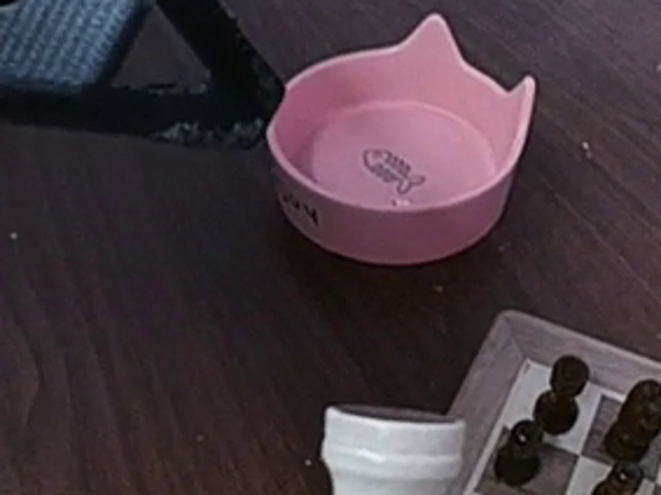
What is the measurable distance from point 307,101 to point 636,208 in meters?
0.185

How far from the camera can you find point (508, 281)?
368 millimetres

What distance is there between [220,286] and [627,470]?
0.664 ft

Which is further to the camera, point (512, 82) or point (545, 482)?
point (512, 82)

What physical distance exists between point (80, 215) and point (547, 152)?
25.6 centimetres

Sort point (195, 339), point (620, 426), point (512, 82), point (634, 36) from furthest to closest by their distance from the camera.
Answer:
point (634, 36) → point (512, 82) → point (195, 339) → point (620, 426)

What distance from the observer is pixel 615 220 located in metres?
0.393

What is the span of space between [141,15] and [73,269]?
309 mm

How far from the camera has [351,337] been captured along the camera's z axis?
1.138 feet

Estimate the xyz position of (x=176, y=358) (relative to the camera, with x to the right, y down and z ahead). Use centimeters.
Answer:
(-6.7, 4.9, 34.0)

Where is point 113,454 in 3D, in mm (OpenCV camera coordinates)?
(-88, 84, 307)

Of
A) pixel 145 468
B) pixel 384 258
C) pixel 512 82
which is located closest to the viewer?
pixel 145 468

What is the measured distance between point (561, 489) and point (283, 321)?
0.145 m

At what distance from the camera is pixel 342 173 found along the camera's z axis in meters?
0.405

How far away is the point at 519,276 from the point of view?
369mm

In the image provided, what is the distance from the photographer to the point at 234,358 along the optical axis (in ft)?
1.114

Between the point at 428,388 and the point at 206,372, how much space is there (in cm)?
9.4

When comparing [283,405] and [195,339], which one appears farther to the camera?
[195,339]

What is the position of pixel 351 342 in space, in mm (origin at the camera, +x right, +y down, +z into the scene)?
(9, 41, 346)

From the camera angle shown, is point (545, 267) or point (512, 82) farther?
point (512, 82)

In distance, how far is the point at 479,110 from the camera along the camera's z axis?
0.417m

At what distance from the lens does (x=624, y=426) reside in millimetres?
262

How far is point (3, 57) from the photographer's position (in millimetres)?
87
